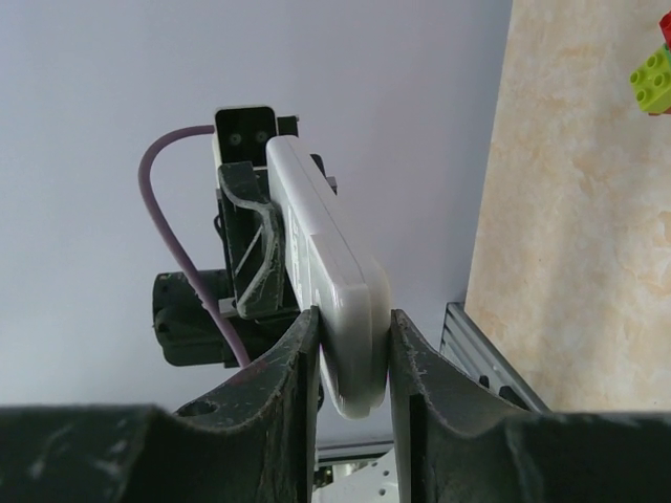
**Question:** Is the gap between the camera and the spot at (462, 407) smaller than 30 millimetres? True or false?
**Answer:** false

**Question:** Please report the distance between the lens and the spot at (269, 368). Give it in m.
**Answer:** about 0.09 metres

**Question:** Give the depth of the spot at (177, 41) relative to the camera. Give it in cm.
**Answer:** about 57 centimetres

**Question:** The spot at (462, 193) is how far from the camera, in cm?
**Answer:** about 69 centimetres

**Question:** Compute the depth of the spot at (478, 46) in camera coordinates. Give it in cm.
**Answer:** about 62 centimetres

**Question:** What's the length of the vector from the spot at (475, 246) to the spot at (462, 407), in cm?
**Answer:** about 63 centimetres

